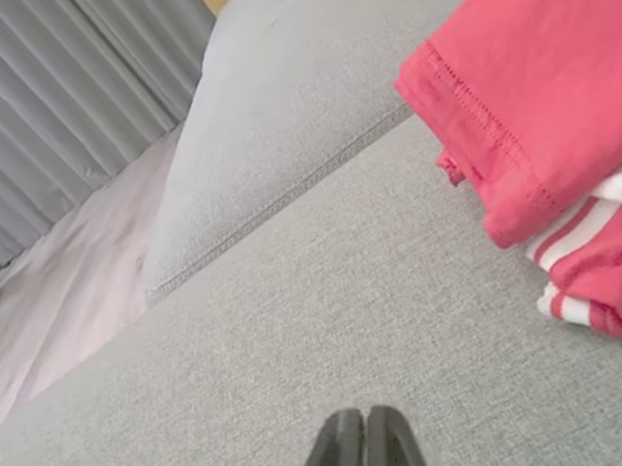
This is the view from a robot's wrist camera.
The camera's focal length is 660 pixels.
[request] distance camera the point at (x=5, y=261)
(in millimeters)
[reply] 4097 mm
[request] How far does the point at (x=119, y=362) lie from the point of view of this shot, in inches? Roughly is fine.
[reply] 16 in
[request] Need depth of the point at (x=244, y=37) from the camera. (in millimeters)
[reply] 1361 mm
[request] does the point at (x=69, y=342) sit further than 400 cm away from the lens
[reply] nope
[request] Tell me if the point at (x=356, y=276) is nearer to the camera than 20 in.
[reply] yep
